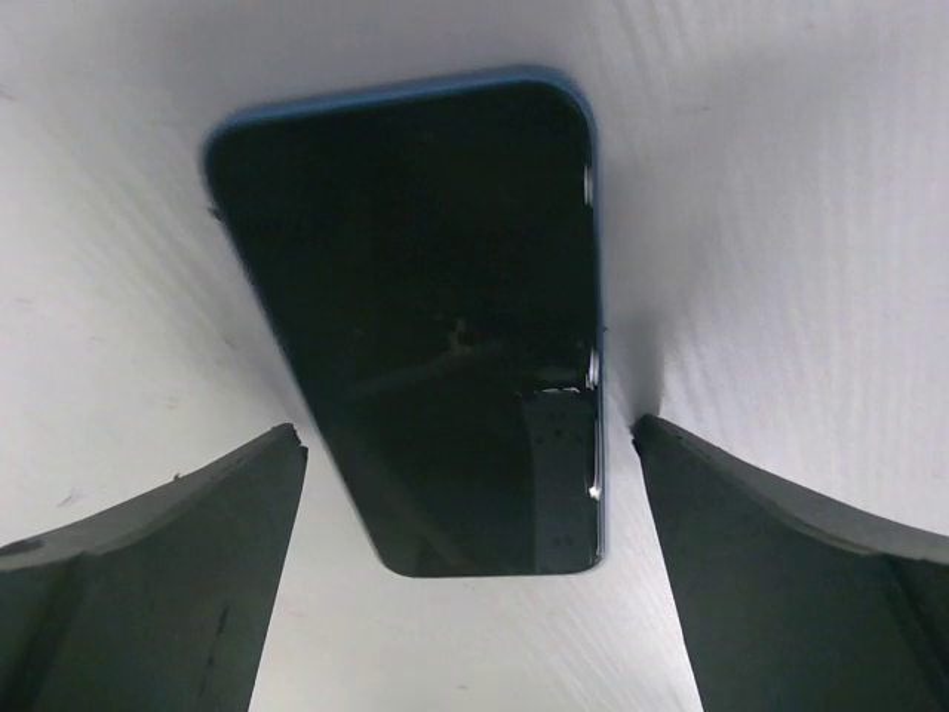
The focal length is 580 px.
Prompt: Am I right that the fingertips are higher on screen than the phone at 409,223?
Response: No.

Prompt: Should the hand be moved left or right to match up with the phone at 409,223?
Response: Left, judging by the image.

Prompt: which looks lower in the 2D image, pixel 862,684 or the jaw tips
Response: Pixel 862,684 is lower in the 2D image.

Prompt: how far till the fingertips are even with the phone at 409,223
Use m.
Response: Around 0.014 m forward.

